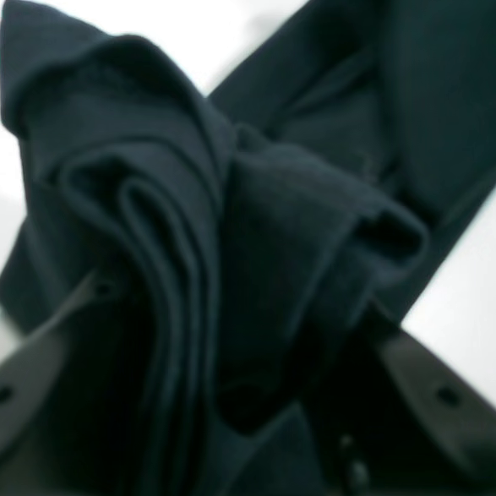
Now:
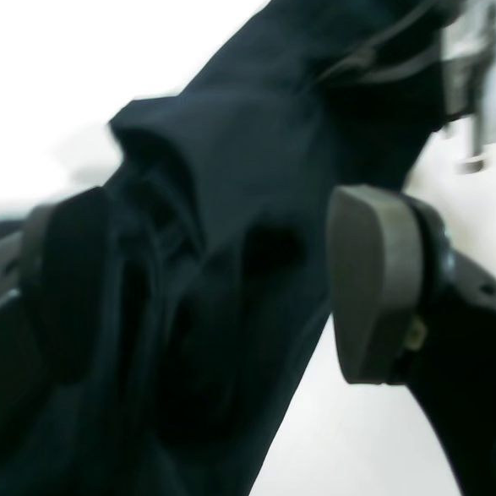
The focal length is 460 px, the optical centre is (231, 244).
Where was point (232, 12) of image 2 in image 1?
out of view
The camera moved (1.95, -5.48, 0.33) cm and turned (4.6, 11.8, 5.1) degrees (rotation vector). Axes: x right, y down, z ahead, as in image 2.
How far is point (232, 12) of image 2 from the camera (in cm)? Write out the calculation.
In image 1: out of view, so can't triangulate
Depth by eye ≈ 29.2 cm
